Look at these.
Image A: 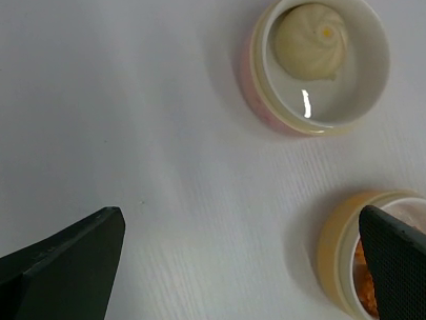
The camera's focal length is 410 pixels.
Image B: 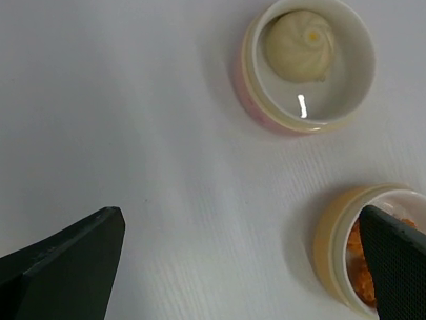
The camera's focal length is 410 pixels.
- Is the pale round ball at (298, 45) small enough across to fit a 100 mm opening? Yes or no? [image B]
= Yes.
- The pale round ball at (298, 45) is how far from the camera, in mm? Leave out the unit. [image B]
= 330
